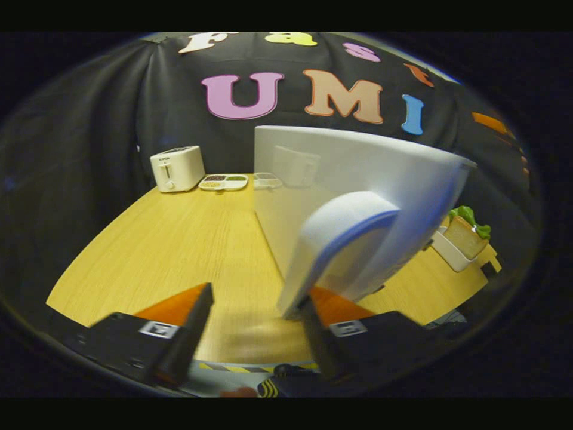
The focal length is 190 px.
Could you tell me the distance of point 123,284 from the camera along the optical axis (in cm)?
19.9

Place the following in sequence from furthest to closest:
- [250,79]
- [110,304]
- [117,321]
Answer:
1. [250,79]
2. [110,304]
3. [117,321]

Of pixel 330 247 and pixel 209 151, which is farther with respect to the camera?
pixel 209 151

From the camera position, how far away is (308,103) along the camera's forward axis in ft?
2.028

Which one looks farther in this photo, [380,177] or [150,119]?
[150,119]

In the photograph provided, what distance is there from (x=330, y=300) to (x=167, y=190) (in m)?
0.606

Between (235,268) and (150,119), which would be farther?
(150,119)

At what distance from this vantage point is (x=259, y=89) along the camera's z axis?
56.5 cm

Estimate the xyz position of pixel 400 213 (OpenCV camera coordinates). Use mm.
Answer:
(53, -1, 76)

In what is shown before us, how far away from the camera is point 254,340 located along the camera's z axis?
17.0cm

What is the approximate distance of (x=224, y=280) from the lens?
9.97 inches

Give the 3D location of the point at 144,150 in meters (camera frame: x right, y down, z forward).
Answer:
(-0.591, -0.329, 0.605)

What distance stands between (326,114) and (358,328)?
2.556 ft

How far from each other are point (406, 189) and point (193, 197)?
544mm

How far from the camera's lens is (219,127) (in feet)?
2.060

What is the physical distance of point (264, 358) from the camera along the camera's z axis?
148mm

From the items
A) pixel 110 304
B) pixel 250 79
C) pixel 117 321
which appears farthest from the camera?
pixel 250 79

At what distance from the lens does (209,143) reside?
2.154 feet

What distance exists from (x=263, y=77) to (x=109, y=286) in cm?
82.9

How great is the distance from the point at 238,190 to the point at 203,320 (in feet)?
1.661

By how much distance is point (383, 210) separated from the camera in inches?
3.06

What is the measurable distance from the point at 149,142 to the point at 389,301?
960mm

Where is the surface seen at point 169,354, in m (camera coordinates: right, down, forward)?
(-0.042, 0.062, 0.043)
